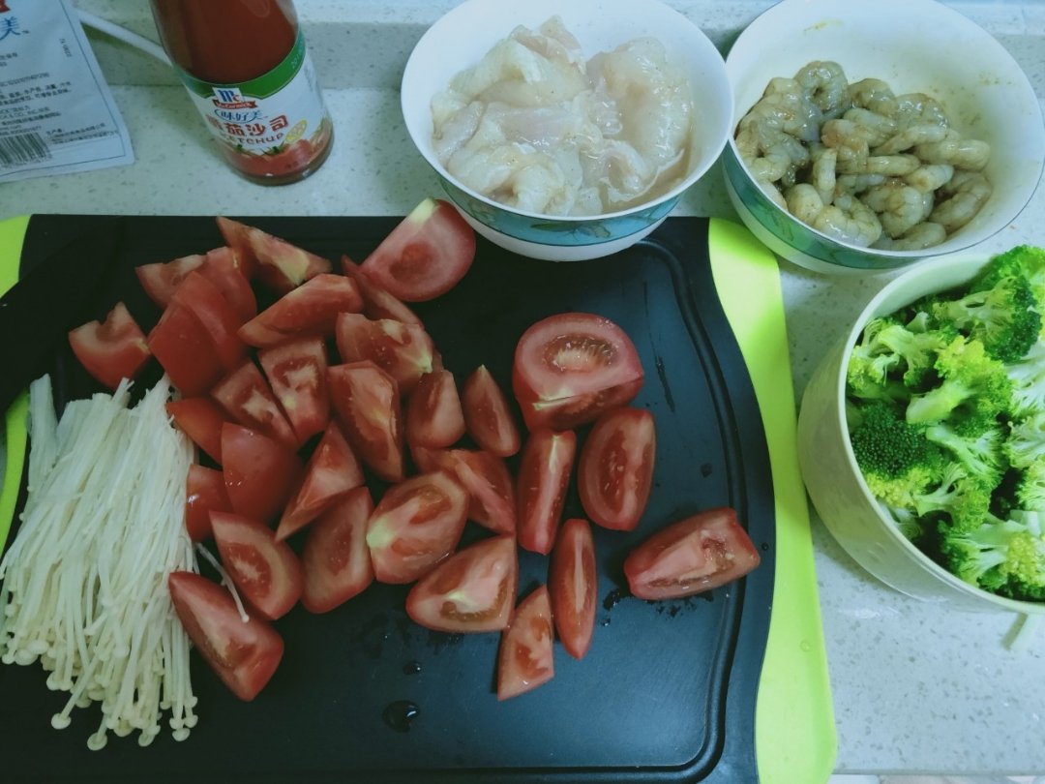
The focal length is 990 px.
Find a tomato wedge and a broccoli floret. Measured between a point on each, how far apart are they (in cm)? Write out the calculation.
Tomato wedge: at (691, 557), depth ≈ 45.2 cm
Broccoli floret: at (964, 387), depth ≈ 42.2 cm
Offset across the image ≈ 13.6 cm
Depth offset = 45.2 - 42.2 = 3.0 cm
Straight-line distance = √(offset across the image² + depth offset²) = √(13.6² + 3.0²) = 13.9 cm
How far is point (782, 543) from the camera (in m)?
0.474
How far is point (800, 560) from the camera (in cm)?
47.0
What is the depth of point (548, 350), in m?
0.479
